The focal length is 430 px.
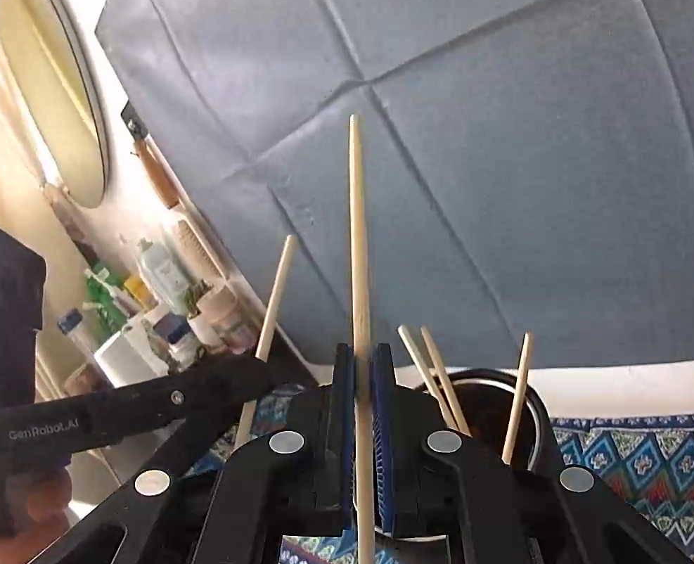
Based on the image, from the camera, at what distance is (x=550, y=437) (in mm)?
167

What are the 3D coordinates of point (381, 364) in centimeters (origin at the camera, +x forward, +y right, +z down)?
(11.2, 0.9, 2.2)

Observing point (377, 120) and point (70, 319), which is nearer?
point (377, 120)

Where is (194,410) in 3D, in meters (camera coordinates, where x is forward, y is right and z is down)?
(0.157, -0.059, 0.051)

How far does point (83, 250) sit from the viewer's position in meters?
1.03

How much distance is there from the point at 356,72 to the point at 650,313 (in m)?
0.30

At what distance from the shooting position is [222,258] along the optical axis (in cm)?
64.3

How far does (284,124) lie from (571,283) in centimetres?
29.1

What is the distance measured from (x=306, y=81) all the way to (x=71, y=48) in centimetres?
48.3

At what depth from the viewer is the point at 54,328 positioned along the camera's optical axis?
2.923 ft

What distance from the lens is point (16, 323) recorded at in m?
0.16

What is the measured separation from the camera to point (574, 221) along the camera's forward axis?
27.7cm

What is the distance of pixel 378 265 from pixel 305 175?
0.378 feet

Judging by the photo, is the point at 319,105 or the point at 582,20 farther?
the point at 319,105

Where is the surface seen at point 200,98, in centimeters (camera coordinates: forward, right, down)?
(43.5, -16.5, -20.3)

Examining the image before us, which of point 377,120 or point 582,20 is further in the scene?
point 377,120

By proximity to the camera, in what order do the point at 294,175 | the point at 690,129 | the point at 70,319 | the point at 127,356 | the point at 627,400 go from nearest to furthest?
the point at 690,129 < the point at 627,400 < the point at 294,175 < the point at 127,356 < the point at 70,319

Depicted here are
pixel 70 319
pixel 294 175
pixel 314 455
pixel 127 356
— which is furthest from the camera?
pixel 70 319

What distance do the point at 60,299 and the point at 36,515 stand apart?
0.98 meters

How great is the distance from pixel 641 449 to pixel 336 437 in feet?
1.00

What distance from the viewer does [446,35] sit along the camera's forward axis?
24.6cm

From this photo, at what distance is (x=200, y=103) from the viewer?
441mm

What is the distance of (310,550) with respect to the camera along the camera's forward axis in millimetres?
358
